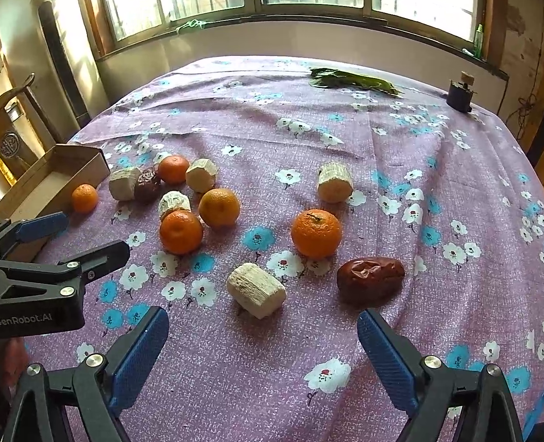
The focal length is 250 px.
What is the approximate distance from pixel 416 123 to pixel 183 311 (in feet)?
1.325

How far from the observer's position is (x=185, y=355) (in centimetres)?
13.8

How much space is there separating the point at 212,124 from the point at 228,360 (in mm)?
306

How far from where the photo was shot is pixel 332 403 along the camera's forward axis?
0.101 m

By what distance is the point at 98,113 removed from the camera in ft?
4.826

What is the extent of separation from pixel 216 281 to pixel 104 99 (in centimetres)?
210.2

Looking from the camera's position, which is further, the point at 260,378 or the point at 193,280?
the point at 193,280

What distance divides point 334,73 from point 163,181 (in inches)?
15.08

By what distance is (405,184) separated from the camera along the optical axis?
0.719 ft

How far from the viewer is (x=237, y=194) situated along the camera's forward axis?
230mm

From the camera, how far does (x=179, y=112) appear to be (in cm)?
38.5

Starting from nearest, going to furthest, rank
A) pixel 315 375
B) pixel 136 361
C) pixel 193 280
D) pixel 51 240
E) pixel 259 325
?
pixel 136 361 → pixel 315 375 → pixel 259 325 → pixel 193 280 → pixel 51 240

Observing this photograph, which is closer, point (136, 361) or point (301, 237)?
point (136, 361)

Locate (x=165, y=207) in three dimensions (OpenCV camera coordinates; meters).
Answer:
(-0.087, -0.012, 0.191)

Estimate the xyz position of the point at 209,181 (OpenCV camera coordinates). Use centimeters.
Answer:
(-5.9, -3.8, 22.8)

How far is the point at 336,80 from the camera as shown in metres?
0.416

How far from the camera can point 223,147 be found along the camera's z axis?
28.2 centimetres

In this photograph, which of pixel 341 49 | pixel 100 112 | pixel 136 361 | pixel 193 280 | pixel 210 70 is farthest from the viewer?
pixel 100 112

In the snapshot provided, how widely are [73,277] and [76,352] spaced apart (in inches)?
4.00

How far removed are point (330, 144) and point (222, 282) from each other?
19.6cm

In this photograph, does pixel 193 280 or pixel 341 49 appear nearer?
pixel 193 280

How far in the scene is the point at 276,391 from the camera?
0.394 ft

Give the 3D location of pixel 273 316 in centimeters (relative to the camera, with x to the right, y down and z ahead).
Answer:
(0.1, 6.3, 15.5)
